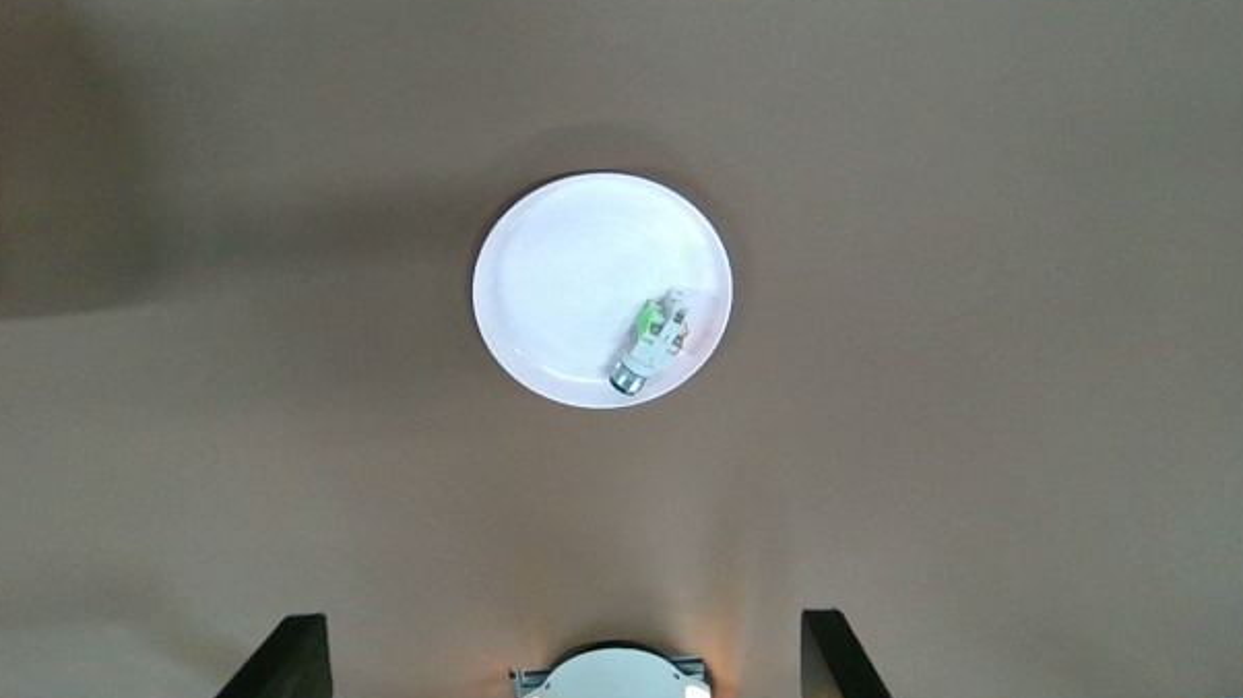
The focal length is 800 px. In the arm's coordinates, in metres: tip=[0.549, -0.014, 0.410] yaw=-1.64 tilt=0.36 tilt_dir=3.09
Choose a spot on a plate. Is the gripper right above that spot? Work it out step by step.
Plate: pixel (587, 248)
Going straight down, the gripper lands at: (589, 137)
Gap right in the picture ~ -0.004 m
Gap up in the picture ~ -0.076 m
Picture right, in the arm's axes = (cos(yaw), sin(yaw)) = (cos(-1.64), sin(-1.64)) = (-0.069, -0.998)
Picture up, in the arm's axes = (-sin(yaw), cos(yaw)) = (0.998, -0.069)
Move = gap right * picture right + gap up * picture up = -0.004 * (-0.069, -0.998) + (-0.076) * (0.998, -0.069) = (-0.076, 0.009) m
Goal = tip + move = (0.549, -0.014) + (-0.076, 0.009) = (0.473, -0.005) m
Length of the move = sqrt((-0.076)**2 + 0.009**2) = 0.077 m
Lined up (within 0.02 m)? 0.077 >= 0.02, so no
